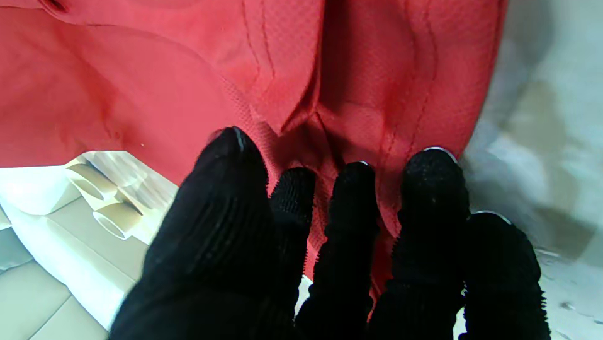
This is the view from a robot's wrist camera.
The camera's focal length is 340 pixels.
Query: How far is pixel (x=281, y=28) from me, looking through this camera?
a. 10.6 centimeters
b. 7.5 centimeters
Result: a.
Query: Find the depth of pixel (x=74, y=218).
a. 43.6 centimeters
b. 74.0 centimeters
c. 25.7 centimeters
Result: b.
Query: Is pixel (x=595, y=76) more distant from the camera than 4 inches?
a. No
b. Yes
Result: a.
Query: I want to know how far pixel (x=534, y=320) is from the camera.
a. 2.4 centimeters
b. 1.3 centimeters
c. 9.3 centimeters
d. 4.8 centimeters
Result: c.
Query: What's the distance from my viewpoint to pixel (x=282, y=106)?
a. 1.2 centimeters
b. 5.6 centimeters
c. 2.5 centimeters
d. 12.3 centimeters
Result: d.
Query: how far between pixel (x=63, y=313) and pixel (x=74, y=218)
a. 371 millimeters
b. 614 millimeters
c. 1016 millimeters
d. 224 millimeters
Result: d.
